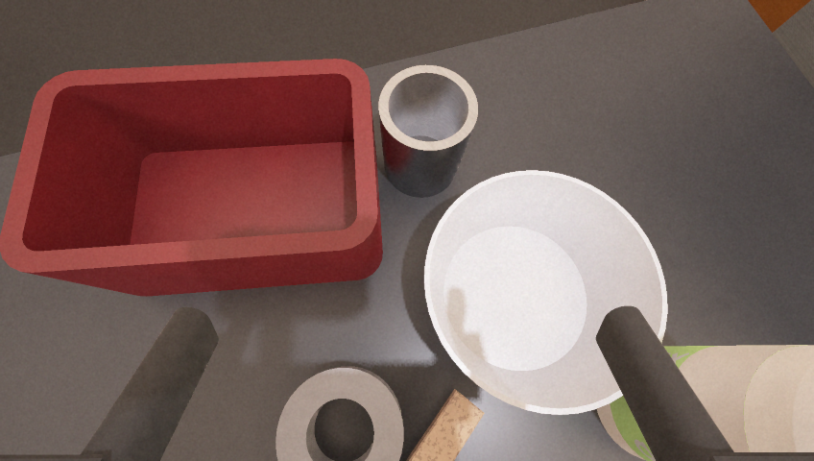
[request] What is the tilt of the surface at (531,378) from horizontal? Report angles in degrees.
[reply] 73
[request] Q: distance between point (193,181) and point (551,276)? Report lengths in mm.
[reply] 218
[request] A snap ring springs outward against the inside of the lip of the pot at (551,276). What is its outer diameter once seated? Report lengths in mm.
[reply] 105
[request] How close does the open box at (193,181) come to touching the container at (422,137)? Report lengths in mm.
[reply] 3
